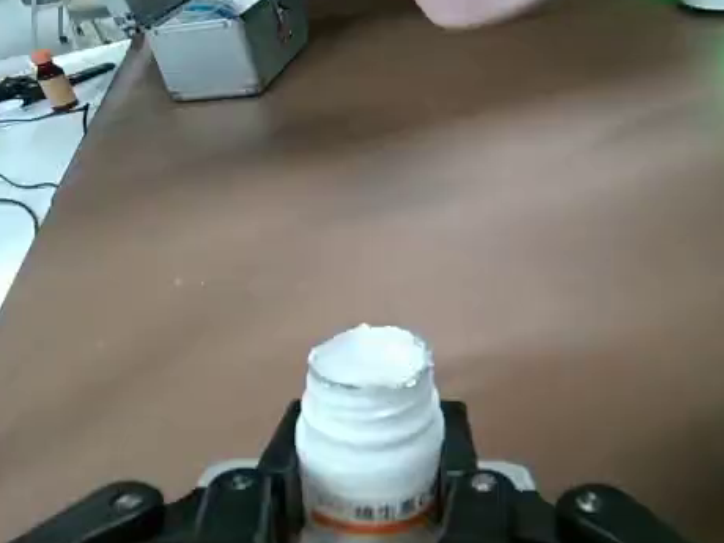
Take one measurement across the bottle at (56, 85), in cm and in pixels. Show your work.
Physical size ≈ 10.8 cm
Edge pixels: (39, 51), (68, 109)
Size in the image = √((68 - 39)² + (109 - 51)²) = 65 px
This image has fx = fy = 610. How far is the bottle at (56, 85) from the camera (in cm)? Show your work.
Depth = focal length × physical size / size in the image = 610 × 10.8 / 65 = 101.4 cm
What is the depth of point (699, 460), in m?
0.347
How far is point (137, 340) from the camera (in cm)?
51.3
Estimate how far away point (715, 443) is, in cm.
35.4
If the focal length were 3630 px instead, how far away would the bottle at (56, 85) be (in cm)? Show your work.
Depth = focal length × physical size / size in the image = 3630 × 10.8 / 65 = 603.1 cm
